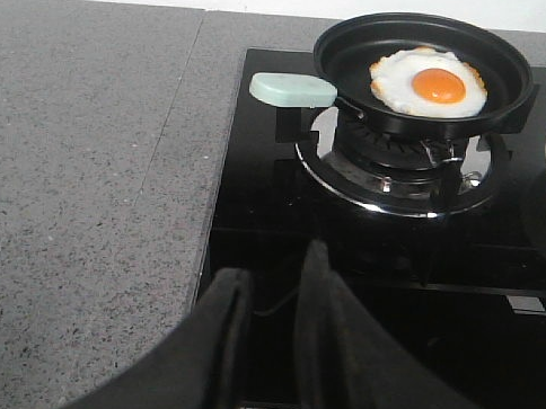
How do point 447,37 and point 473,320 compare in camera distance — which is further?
point 447,37

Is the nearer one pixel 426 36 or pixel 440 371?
pixel 440 371

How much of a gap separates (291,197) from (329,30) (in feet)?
0.482

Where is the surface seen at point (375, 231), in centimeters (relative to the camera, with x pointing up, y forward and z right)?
(-2.0, 40.2, 7.4)

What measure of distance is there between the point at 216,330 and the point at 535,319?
315 mm

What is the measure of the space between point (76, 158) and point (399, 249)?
27.1 centimetres

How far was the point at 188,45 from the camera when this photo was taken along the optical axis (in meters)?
0.614

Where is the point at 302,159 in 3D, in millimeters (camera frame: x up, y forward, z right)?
(37, 448, 24)

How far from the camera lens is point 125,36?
62.6 cm

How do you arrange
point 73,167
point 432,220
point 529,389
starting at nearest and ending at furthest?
point 529,389 → point 432,220 → point 73,167

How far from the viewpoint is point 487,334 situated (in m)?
0.341

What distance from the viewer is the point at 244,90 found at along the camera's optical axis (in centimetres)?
54.2

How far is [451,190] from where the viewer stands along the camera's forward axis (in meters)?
0.414

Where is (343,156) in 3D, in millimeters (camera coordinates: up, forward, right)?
(39, 446, 57)

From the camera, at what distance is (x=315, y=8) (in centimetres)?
67.5

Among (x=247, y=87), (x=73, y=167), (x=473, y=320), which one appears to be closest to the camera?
(x=473, y=320)

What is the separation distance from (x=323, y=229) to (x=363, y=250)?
0.034m

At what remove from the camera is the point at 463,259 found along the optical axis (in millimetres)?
385

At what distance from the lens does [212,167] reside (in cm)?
45.8

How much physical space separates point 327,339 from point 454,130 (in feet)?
0.980

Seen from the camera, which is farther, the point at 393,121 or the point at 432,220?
the point at 432,220

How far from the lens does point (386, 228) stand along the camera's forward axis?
0.405m

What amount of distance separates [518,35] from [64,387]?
62.1 centimetres
